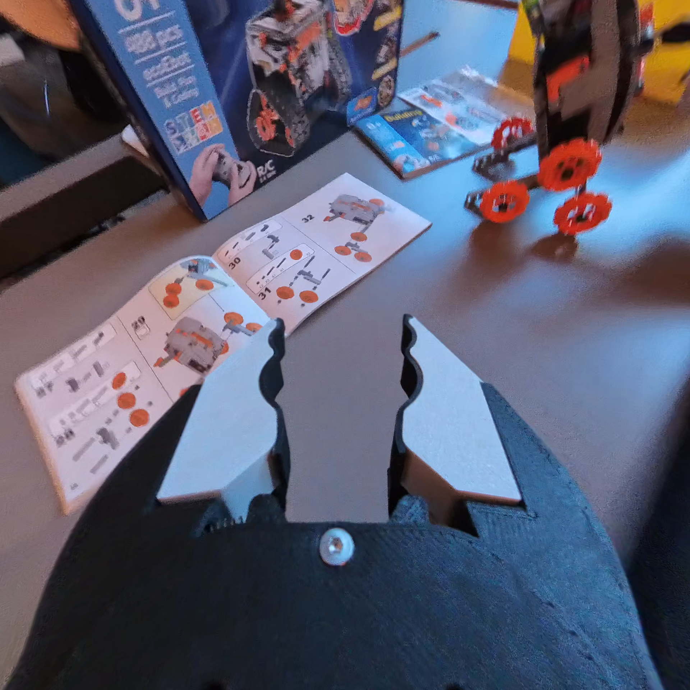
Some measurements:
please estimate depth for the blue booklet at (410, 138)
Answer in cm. Its depth is about 35.4 cm.
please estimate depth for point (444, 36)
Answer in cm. Its depth is about 49.9 cm.
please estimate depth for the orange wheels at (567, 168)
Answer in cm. Its depth is about 22.7 cm.
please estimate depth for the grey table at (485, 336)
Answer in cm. Its depth is about 22.9 cm.
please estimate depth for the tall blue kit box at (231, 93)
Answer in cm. Its depth is about 25.3 cm.
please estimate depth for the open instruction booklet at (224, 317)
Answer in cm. Its depth is about 23.2 cm.
